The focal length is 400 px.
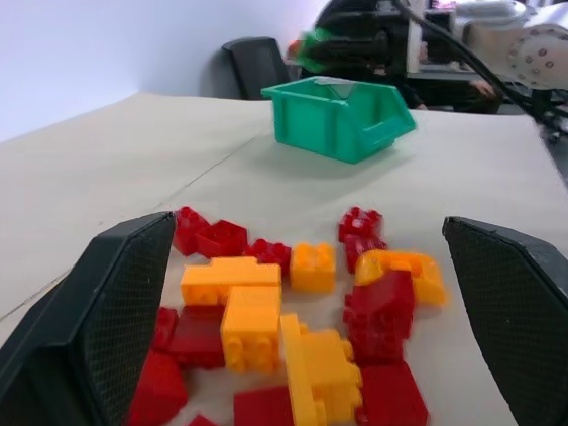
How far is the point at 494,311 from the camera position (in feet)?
0.264

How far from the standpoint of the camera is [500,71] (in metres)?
0.327

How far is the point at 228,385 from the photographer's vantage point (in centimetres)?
22.2

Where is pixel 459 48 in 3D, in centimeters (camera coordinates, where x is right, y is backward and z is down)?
(14.3, -31.9, -13.4)

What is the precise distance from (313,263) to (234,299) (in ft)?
0.230

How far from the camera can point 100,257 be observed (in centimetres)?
7.0

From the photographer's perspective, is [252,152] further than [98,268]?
Yes

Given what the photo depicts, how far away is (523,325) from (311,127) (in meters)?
0.480

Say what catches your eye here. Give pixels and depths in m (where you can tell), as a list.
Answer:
- dark chair (252, 60)
- bin (339, 115): 0.493 m
- seated person (364, 6)
- block (294, 49)

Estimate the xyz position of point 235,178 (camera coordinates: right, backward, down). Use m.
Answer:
(-0.058, -0.482, -0.043)

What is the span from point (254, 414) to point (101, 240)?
5.70 inches

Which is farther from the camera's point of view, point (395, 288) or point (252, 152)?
point (252, 152)

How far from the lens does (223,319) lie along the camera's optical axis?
8.76 inches

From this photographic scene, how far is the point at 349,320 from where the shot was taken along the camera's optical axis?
0.242 metres

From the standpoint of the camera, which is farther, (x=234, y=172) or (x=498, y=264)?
(x=234, y=172)

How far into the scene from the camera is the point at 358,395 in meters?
0.194

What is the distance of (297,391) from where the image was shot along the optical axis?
0.184m

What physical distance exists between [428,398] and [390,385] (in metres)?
0.027
